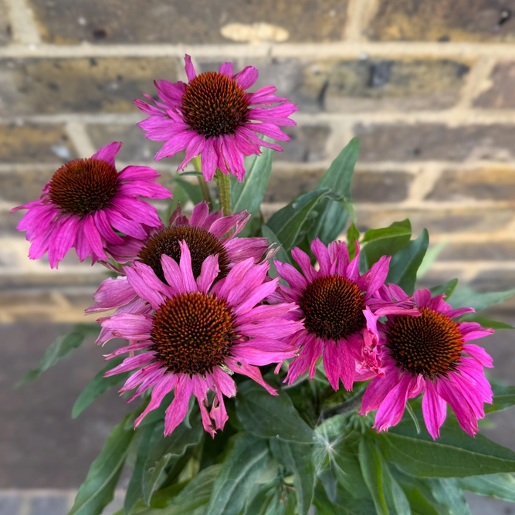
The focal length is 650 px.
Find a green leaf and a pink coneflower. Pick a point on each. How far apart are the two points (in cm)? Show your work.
Green leaf: at (340, 186), depth: about 34.5 cm
Pink coneflower: at (199, 334), depth: about 24.4 cm
Gap in the image plane: about 9.4 cm
Depth gap = 34.5 - 24.4 = 10.1 cm
Distance = sqrt(gap in the image plane^2 + depth gap^2) = sqrt(9.4^2 + 10.1^2) = 13.8 cm
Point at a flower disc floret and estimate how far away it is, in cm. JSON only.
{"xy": [192, 333], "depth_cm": 24.2}
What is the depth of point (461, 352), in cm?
26.2
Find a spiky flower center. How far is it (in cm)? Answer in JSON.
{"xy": [173, 249], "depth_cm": 26.1}
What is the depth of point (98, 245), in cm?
26.0
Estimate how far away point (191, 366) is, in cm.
24.5
